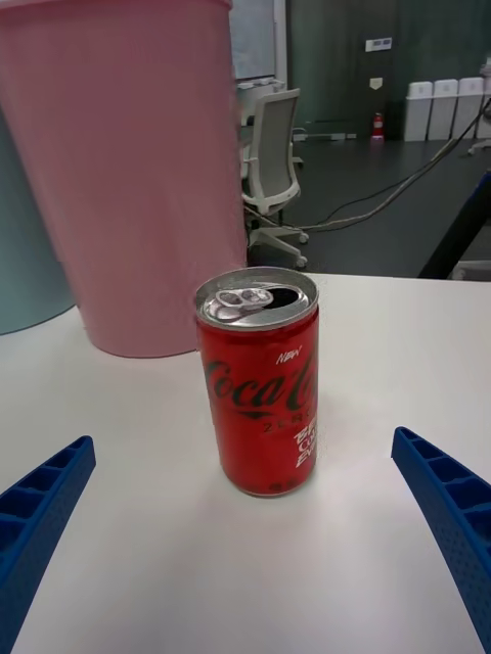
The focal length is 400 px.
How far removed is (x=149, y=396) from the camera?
27.5 cm

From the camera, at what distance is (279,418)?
0.17 metres

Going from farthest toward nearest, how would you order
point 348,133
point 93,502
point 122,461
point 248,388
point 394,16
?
point 348,133 → point 394,16 → point 122,461 → point 93,502 → point 248,388

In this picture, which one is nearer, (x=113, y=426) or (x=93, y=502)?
(x=93, y=502)

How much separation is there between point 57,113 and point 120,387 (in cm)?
17.4

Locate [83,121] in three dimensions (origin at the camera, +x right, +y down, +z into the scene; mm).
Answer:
(-87, -115, 219)

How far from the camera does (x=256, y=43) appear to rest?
3618 mm

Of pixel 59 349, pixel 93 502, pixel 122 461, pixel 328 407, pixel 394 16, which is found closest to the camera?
pixel 93 502

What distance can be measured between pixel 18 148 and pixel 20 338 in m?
0.17

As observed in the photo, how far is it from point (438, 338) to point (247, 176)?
7.289ft

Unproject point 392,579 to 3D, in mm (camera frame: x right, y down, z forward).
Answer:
(62, 103, 163)

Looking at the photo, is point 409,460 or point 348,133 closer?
point 409,460

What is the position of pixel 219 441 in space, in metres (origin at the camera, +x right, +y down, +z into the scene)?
(-0.011, 0.055, 0.197)

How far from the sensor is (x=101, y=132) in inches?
8.75

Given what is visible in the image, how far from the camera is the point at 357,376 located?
0.27 metres

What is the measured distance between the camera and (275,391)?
6.38 inches

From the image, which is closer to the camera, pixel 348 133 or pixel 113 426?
pixel 113 426

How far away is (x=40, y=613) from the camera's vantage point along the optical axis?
0.17m

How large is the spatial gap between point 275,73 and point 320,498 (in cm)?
498.8

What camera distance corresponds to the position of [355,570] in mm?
168

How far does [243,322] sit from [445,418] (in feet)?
0.51

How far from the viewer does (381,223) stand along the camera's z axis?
9.846 ft

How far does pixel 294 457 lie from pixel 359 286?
23.6cm
